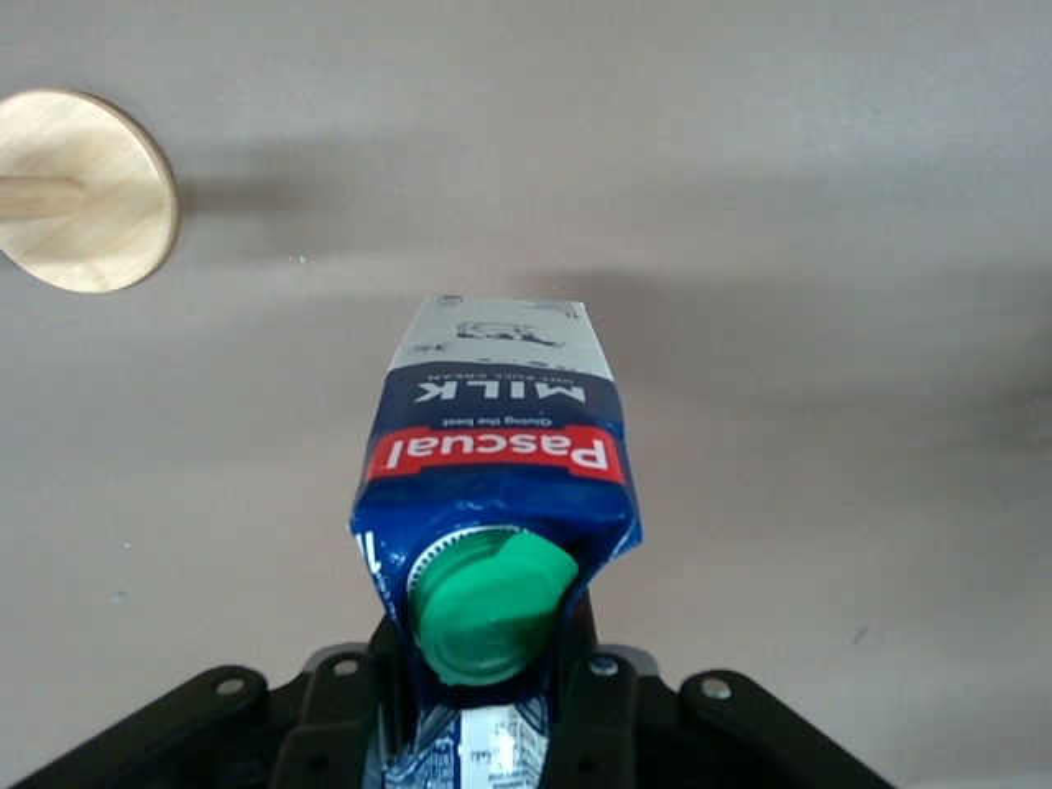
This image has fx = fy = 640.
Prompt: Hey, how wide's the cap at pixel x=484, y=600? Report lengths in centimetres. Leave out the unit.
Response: 2.7

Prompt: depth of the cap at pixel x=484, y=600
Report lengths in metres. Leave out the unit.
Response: 0.117

